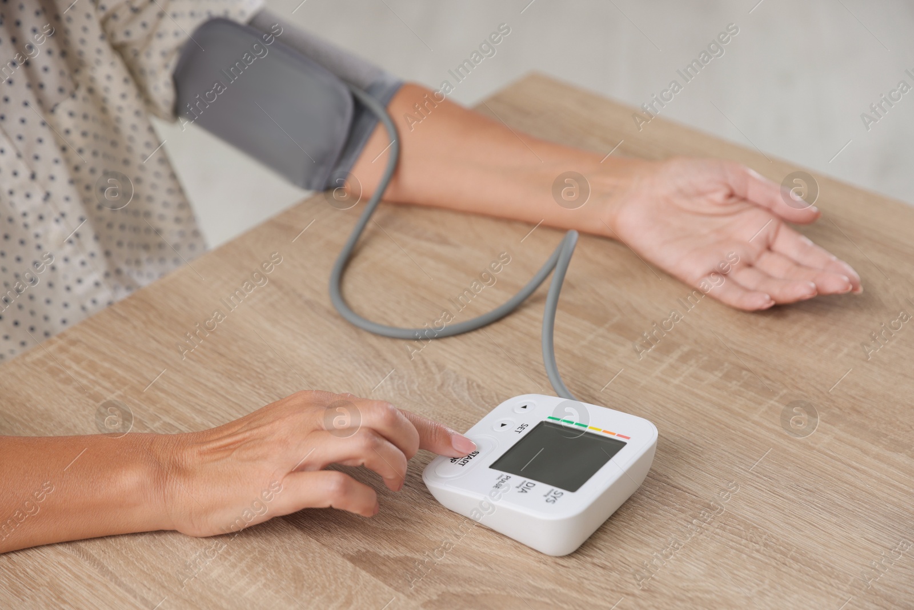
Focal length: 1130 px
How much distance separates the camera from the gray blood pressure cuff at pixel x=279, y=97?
87.7 cm.

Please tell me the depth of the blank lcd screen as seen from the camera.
63.5 cm.

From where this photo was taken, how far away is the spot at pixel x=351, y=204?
86.6 cm.

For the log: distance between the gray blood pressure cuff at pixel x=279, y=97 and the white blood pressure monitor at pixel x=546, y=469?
40.3 cm.

